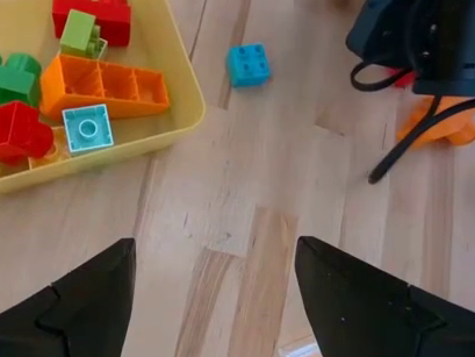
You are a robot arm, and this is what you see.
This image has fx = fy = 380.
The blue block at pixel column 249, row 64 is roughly 39 mm across.
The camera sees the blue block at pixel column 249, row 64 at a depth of 345 mm.
